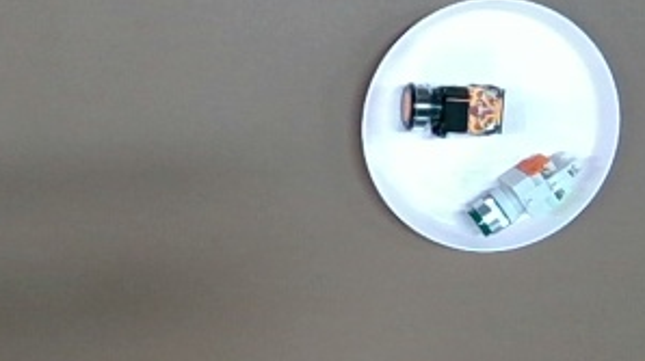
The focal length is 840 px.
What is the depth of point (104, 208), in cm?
63.6
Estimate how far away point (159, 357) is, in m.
0.653
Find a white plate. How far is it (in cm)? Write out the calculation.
Location: (518, 46)
Endpoints: (362, 125), (617, 125)
Span in the image = 617 - 362 = 255 px
Actual span ~ 18.5 cm
Depth = focal length * actual span / span in the image = 840 * 18.5 / 255 = 60.9 cm
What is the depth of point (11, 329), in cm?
65.3
